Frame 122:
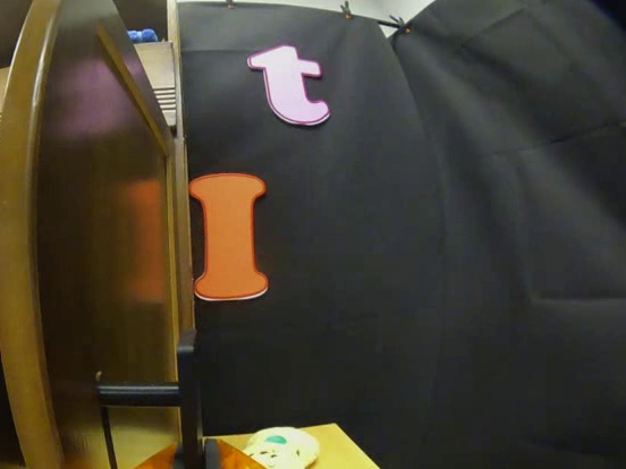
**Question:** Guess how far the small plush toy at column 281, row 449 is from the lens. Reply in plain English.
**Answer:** Estimated at 564mm.

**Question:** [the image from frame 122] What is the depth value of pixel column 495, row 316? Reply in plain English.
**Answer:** About 857mm from the camera.

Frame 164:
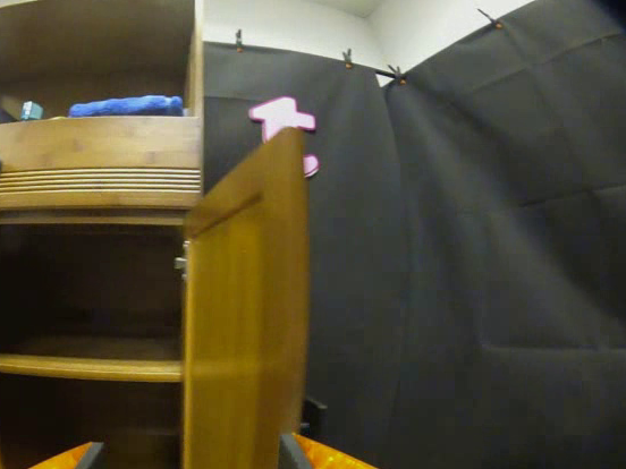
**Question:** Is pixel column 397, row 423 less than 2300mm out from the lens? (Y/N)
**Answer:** Y

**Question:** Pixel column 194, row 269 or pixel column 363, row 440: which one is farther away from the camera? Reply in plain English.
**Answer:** Pixel column 363, row 440 sits farther back.

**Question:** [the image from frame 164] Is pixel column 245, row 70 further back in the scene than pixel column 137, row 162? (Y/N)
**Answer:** Y

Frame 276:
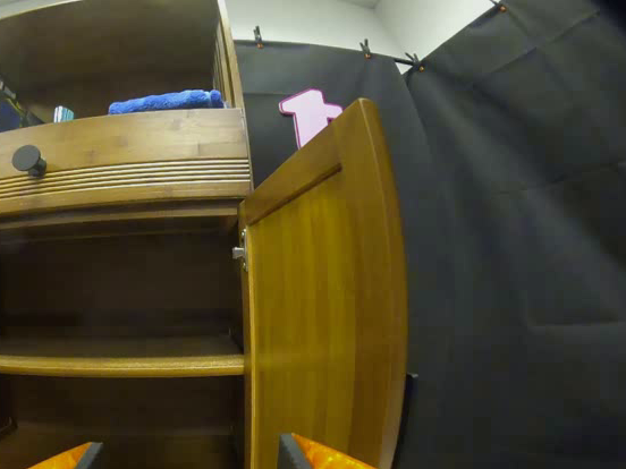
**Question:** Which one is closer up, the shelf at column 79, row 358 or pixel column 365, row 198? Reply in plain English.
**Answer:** Pixel column 365, row 198 is nearer the lens.

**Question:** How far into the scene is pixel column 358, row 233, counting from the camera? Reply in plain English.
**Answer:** 212mm from the camera.

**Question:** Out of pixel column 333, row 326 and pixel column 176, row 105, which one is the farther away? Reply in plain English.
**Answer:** I think pixel column 176, row 105.

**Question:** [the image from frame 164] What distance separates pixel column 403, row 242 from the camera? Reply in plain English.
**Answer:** Maybe 1104mm.

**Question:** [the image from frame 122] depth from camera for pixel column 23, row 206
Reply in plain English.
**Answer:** The camera is 74mm from pixel column 23, row 206.

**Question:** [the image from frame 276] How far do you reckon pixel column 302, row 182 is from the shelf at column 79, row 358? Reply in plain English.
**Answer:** My estimate is 436mm.

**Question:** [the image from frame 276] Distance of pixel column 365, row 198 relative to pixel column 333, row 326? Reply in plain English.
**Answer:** 100mm

